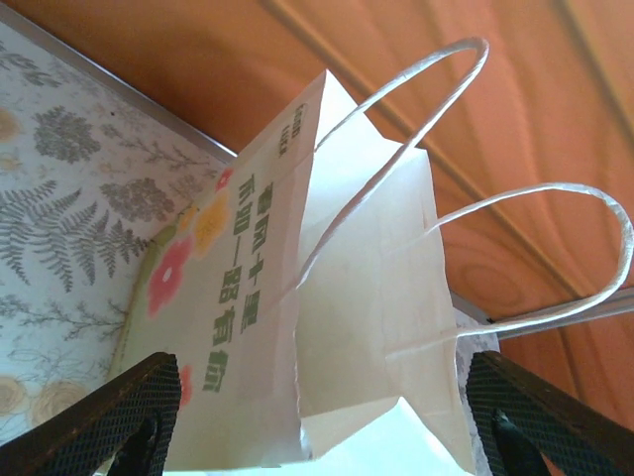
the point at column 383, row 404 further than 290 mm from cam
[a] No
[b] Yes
[a] No
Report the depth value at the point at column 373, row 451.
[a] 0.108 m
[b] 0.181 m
[b] 0.181 m
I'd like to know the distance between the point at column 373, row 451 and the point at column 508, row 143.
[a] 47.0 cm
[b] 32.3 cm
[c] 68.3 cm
[a] 47.0 cm
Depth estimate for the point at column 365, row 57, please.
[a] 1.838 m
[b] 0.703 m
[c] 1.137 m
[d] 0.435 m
[d] 0.435 m
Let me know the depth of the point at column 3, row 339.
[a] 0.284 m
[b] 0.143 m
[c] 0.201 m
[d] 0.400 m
[a] 0.284 m
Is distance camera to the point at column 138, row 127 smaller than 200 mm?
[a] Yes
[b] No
[b] No
